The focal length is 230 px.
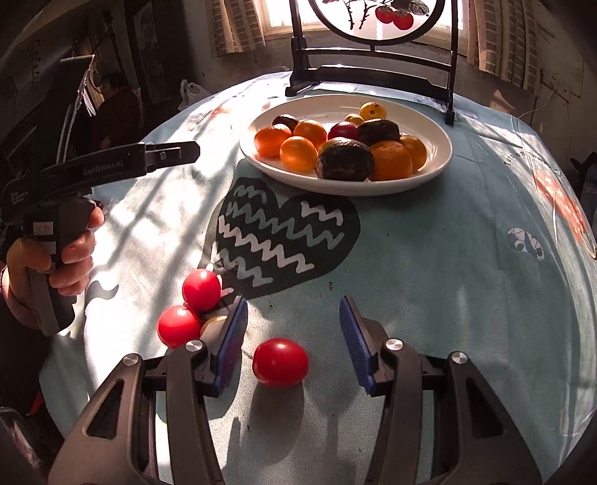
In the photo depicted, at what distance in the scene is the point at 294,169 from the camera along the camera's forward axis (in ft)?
0.717

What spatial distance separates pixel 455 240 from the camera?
16.2 cm

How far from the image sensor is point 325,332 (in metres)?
0.138

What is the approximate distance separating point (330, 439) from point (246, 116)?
455mm

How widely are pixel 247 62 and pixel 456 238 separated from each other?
56.22 inches

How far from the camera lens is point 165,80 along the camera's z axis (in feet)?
3.706

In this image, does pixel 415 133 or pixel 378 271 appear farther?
pixel 415 133

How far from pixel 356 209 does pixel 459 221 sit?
0.331ft

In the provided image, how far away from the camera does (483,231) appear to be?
15.9cm

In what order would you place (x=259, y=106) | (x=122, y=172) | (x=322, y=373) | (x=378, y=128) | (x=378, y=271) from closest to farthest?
1. (x=122, y=172)
2. (x=322, y=373)
3. (x=378, y=271)
4. (x=378, y=128)
5. (x=259, y=106)

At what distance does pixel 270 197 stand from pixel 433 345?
18.7 cm

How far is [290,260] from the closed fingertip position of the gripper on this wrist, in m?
0.051

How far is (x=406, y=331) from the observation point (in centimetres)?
12.7

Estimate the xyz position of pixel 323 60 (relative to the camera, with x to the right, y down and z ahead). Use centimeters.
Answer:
(13.7, -89.6, 85.9)

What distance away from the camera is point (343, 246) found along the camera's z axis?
0.174 m

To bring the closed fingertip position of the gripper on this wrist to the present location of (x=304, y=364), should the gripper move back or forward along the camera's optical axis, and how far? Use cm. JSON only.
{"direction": "back", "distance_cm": 1.8}

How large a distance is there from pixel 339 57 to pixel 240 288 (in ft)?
3.769

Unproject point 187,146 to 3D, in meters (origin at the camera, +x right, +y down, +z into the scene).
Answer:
(-0.082, -0.075, 0.151)

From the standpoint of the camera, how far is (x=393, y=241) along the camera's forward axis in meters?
0.170

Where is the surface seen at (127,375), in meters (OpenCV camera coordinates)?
(-0.057, 0.045, 0.053)

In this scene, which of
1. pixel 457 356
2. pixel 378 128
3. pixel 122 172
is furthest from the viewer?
pixel 378 128

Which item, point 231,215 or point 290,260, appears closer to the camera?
point 290,260

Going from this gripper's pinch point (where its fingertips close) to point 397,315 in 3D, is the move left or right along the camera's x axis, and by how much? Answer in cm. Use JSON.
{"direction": "right", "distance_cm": 6.6}

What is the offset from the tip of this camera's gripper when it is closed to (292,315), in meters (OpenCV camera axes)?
(-0.003, 0.012, 0.019)

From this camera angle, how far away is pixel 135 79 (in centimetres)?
117.4

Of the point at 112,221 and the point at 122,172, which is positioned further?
the point at 112,221

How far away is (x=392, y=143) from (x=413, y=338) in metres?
0.160
